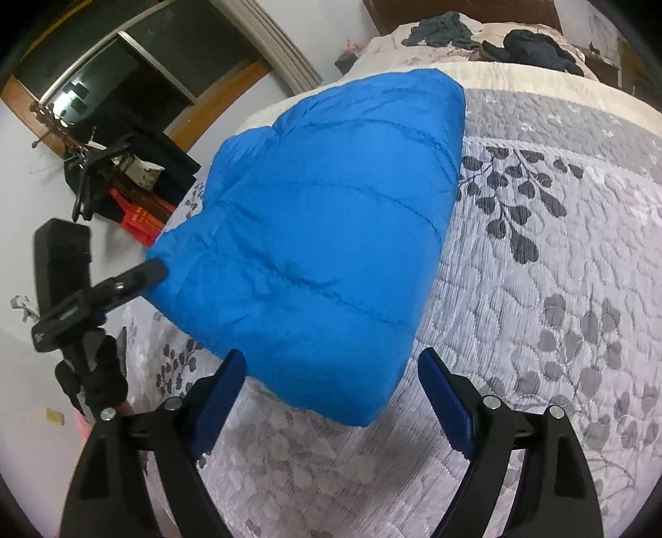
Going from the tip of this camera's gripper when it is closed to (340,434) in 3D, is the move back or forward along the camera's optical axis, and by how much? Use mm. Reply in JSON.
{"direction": "forward", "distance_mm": 49}

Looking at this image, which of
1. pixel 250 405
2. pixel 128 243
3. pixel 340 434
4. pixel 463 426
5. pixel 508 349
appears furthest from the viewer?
pixel 128 243

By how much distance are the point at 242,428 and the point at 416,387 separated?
18.2cm

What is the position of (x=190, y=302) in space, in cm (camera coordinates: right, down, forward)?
(-9.3, 1.3, 14.8)

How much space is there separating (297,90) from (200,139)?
91.1 cm

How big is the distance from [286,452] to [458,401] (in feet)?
0.599

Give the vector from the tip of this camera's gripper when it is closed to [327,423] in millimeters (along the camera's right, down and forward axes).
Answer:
(-4, 81, 58)

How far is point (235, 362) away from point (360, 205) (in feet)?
0.364

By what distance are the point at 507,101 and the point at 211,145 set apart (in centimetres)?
172.7

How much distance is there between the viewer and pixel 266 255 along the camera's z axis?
0.147 m

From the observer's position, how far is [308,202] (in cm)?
15.0

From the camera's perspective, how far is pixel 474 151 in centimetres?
22.9

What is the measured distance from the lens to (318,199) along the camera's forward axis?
0.489ft

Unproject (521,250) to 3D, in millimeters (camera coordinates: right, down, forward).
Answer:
(158, -26, 166)

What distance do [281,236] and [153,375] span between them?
413 millimetres

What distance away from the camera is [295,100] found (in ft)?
1.958

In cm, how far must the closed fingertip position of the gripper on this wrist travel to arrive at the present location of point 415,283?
6.6

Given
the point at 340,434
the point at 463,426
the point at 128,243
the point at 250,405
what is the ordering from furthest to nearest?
the point at 128,243 > the point at 250,405 > the point at 340,434 > the point at 463,426

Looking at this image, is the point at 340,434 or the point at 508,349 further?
the point at 340,434

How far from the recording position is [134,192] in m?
0.926

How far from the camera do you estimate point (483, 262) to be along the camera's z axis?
18.2 cm

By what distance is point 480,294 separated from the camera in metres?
0.175

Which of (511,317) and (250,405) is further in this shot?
(250,405)

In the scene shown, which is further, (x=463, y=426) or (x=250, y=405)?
(x=250, y=405)

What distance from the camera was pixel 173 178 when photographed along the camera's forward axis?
101.2 cm

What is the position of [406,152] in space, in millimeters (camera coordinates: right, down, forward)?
(54, -92, 158)

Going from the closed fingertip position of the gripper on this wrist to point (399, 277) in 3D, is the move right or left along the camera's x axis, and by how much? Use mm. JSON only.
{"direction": "right", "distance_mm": 39}
